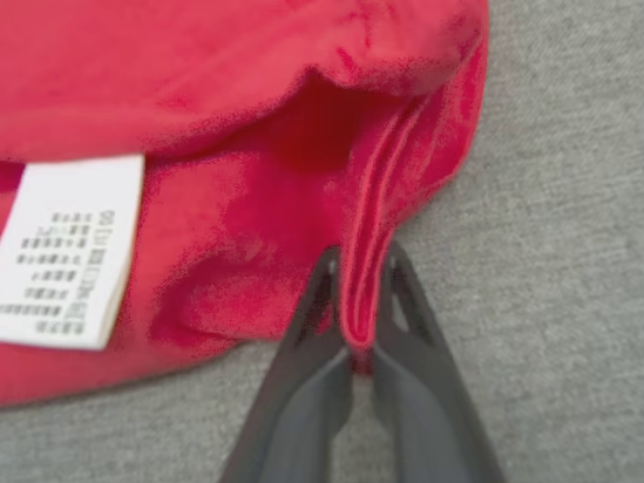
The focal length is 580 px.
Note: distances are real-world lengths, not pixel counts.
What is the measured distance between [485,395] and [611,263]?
3.1 centimetres

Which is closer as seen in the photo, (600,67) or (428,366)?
(428,366)

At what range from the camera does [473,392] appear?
95 millimetres

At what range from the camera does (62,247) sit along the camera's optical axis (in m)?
0.096

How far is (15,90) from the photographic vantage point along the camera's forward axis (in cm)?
14.1

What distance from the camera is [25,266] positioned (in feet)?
0.316

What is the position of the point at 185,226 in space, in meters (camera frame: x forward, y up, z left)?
(0.095, 0.003, 0.022)

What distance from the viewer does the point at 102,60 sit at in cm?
13.8

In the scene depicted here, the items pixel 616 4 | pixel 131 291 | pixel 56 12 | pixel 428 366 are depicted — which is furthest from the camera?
pixel 56 12

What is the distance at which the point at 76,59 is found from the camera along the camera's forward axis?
141mm

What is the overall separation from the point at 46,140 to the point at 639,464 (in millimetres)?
113

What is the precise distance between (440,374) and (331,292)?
0.082 feet

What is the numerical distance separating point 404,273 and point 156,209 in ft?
0.139

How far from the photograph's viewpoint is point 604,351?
0.303ft

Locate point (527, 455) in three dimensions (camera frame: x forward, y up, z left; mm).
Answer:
(90, -33, -32)

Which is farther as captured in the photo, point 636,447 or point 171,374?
point 171,374

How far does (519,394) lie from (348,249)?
36mm

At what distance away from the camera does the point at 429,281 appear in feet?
0.341

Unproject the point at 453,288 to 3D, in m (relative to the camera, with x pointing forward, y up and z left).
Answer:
(0.102, -0.008, -0.023)

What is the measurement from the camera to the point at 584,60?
113 mm

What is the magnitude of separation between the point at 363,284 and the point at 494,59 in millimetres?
61

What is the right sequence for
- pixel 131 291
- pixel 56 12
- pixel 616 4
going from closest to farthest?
pixel 131 291 → pixel 616 4 → pixel 56 12
